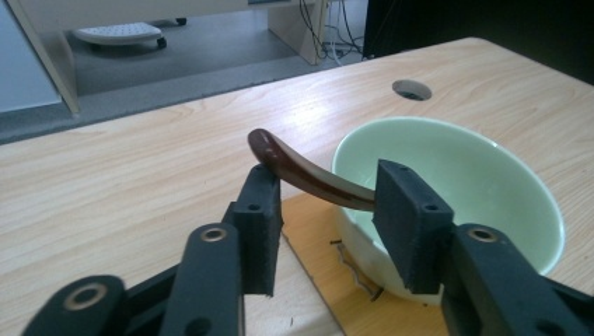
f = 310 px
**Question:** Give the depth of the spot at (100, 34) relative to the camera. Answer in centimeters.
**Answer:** 151.4 cm.

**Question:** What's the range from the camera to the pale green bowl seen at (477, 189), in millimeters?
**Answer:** 205 mm.

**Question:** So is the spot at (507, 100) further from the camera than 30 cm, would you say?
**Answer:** Yes.

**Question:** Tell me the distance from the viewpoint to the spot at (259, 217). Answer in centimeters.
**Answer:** 7.2 cm.

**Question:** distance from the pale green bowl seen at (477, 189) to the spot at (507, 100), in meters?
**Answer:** 0.240 m.

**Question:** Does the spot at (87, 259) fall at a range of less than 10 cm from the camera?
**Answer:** No.

